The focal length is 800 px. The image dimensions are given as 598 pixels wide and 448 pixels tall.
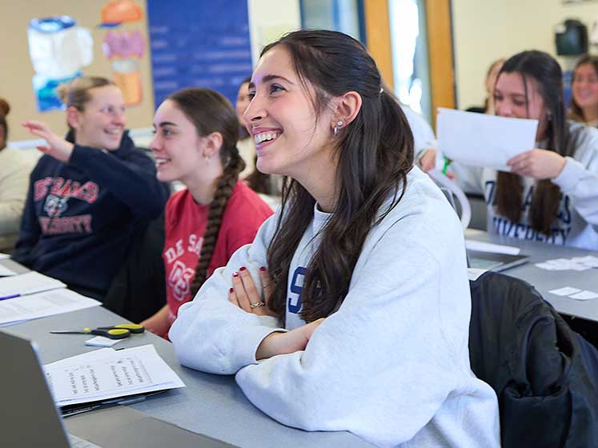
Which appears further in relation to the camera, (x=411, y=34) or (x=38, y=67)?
(x=411, y=34)

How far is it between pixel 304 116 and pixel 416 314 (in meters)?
0.39

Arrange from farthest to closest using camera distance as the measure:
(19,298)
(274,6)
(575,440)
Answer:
(274,6), (19,298), (575,440)

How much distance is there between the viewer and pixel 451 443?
1166mm

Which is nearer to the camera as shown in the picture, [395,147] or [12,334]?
[12,334]

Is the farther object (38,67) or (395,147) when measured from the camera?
(38,67)

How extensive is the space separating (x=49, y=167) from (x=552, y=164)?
5.85 ft

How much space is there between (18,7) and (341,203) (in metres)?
4.63

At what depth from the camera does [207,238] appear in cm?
204

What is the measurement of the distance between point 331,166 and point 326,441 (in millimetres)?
476

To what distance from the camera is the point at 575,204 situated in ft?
8.00

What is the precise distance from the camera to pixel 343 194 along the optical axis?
1.31 m

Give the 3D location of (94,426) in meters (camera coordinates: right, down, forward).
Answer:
(-0.29, 0.28, 1.11)

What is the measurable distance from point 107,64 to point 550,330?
16.0 ft

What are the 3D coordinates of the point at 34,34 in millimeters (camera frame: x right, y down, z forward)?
(-1785, -1281, 5327)

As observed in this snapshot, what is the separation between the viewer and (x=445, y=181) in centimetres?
249

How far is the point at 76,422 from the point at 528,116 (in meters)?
1.92

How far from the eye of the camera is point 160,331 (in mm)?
2288

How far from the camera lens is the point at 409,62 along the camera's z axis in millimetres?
7051

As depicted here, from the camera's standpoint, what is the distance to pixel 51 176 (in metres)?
2.92

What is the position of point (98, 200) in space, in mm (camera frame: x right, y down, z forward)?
(-696, -82, 2745)

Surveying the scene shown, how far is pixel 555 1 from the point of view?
6.15 m

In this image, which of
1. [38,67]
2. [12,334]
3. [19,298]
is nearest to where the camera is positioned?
[12,334]
